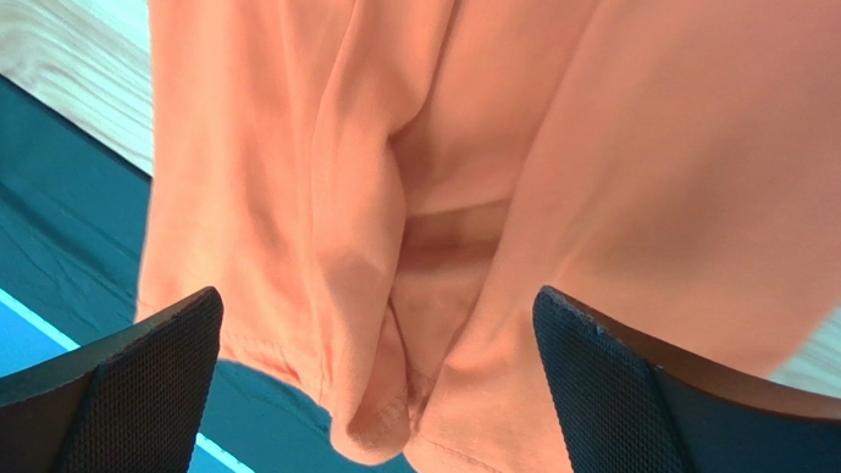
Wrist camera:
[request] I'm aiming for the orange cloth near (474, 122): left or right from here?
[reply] Right for the orange cloth near (474, 122).
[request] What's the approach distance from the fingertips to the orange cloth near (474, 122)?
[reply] Close to 5.0 cm.
